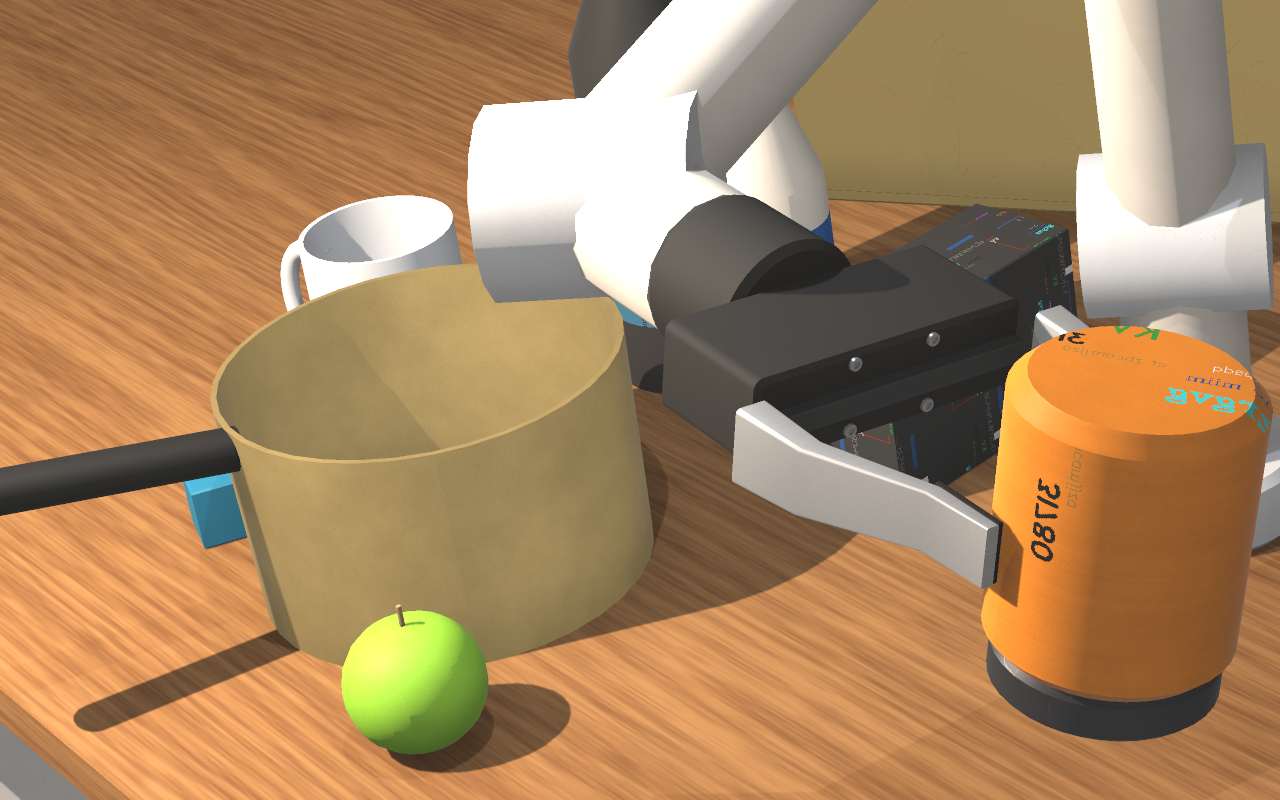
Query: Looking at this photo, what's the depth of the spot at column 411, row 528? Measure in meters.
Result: 1.46 m
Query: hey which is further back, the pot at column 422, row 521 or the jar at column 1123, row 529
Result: the pot
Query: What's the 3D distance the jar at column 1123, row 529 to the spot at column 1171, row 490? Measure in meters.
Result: 0.02 m
